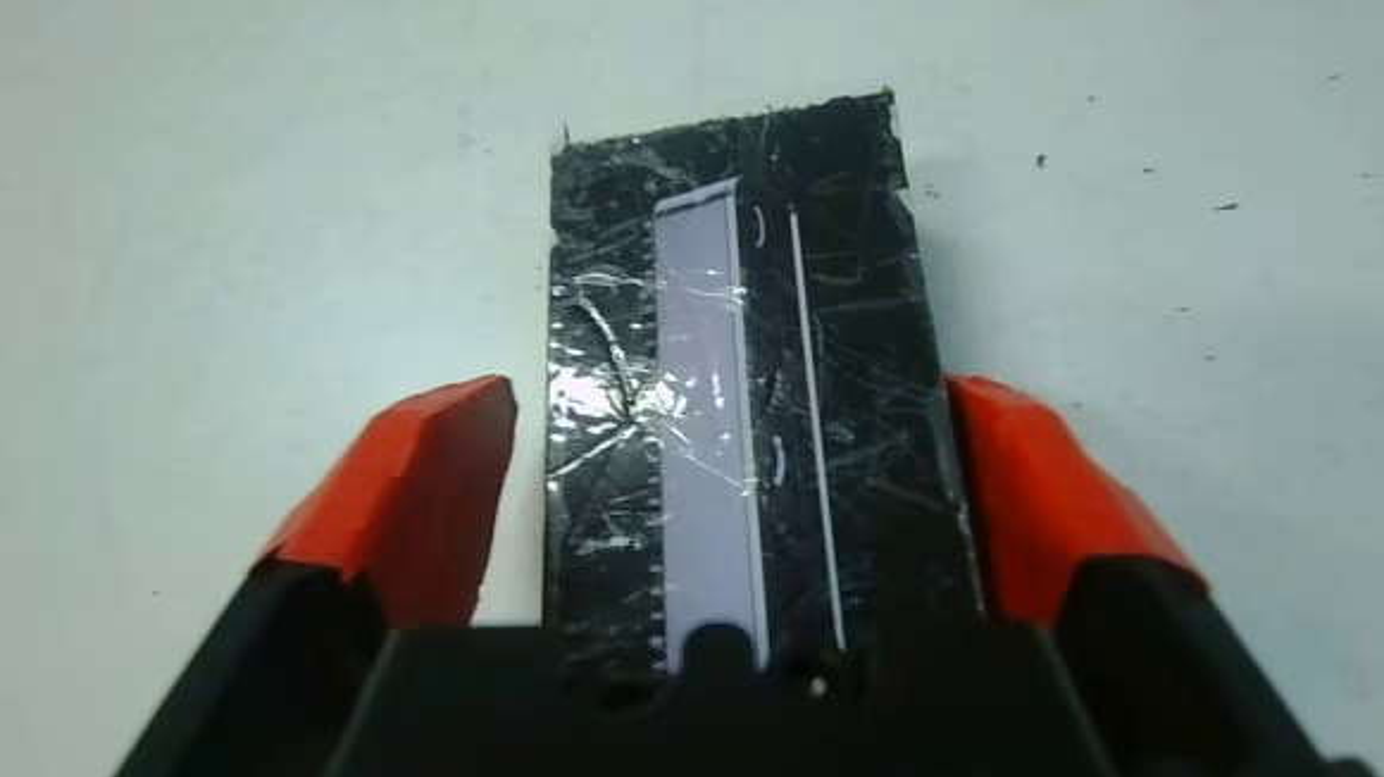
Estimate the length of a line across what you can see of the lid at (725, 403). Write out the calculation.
Actual span ≈ 5.9 cm
Opposite edges: (549, 433), (939, 368)
Span in pixels = √((939 - 549)² + (433 - 368)²) = 395 px
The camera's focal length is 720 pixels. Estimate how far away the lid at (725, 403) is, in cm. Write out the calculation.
Distance from the camera = focal length × actual span / span in pixels = 720 × 5.9 / 395 = 10.8 cm
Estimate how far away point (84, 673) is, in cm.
14.8
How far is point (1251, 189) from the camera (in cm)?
14.1
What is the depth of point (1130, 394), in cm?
13.2
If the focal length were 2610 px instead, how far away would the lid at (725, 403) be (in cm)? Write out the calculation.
Distance from the camera = focal length × actual span / span in pixels = 2610 × 5.9 / 395 = 39.0 cm
